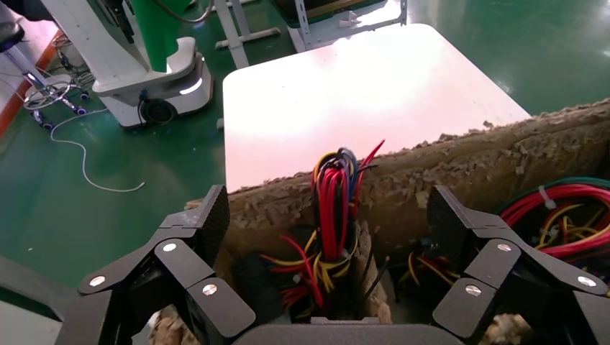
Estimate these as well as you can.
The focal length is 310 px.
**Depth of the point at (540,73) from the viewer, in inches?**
The camera is 60.2 in from the point at (540,73).

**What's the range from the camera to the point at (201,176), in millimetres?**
1666 mm from the camera.

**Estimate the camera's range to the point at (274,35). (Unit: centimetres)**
252.1 cm, roughly.

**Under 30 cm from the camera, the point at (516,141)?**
yes

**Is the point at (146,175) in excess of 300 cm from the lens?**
no

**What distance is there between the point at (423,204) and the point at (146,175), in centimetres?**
approx 184.9 cm

